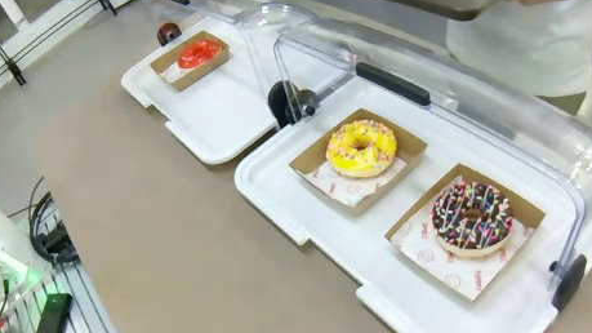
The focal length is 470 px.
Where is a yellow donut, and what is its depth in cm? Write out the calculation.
Position in the image: (363, 147)
Edges: (328, 149), (396, 149)
Size in the image = 396 - 328 = 68 px
Physical size ≈ 9.2 cm
Distance from the camera = focal length × physical size / size in the image = 470 × 9.2 / 68 = 63.6 cm
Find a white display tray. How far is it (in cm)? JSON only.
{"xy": [497, 328], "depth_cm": 44.7}
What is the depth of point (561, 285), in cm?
41.0
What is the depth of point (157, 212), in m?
0.699
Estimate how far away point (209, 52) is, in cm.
87.0
